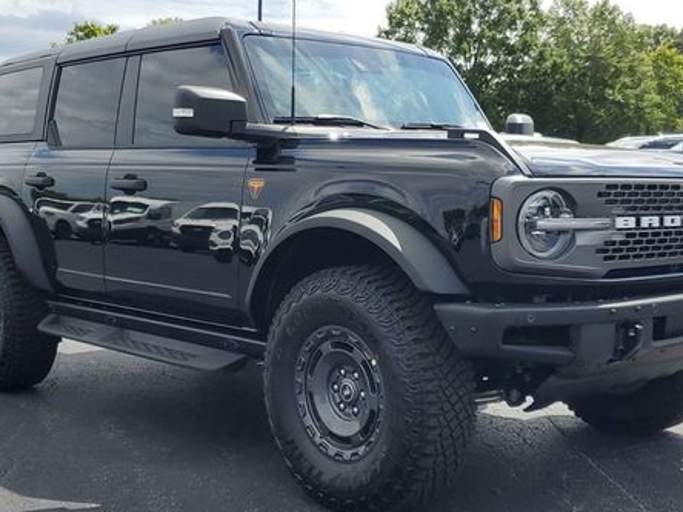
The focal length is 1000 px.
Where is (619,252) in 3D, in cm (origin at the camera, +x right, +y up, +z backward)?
(102, 1, -367)

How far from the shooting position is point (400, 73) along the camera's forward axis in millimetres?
5186

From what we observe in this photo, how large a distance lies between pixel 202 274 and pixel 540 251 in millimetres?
1729

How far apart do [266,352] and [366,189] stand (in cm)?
79

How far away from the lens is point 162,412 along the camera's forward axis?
18.2ft

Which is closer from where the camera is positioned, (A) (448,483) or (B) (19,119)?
(A) (448,483)

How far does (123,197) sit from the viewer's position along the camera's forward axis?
16.6 feet

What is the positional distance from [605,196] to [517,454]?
5.20 ft

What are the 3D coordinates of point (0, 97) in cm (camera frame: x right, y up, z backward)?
(-218, 102, -647)

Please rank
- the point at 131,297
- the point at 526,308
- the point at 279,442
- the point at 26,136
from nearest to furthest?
the point at 526,308, the point at 279,442, the point at 131,297, the point at 26,136

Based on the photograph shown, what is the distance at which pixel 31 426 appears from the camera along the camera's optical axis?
5262mm

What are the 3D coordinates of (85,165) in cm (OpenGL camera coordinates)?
(-136, 48, -537)

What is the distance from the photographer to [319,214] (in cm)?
395

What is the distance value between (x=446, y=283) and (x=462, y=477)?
1162mm

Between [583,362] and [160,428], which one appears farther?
[160,428]

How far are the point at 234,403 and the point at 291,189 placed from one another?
199cm

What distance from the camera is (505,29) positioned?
159 ft

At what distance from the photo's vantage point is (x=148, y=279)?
4.95m

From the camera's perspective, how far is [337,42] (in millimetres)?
5067

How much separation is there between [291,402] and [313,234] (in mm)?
679

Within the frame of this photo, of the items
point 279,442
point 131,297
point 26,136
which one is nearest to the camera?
point 279,442

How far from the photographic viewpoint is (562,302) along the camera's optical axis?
3.63 m

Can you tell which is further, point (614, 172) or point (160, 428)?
point (160, 428)
